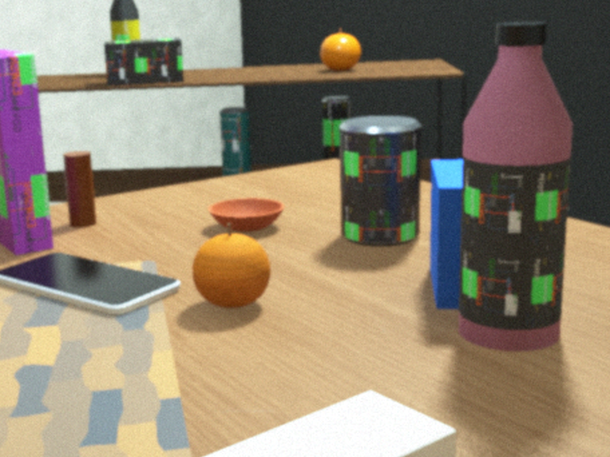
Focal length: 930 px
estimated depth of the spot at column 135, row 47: 155 centimetres
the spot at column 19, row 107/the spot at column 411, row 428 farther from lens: the spot at column 19, row 107
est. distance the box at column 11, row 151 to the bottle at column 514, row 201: 47 centimetres
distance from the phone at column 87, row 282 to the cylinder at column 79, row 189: 21 centimetres
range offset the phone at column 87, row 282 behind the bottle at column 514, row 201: 15 centimetres
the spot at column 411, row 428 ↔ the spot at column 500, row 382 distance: 14 centimetres
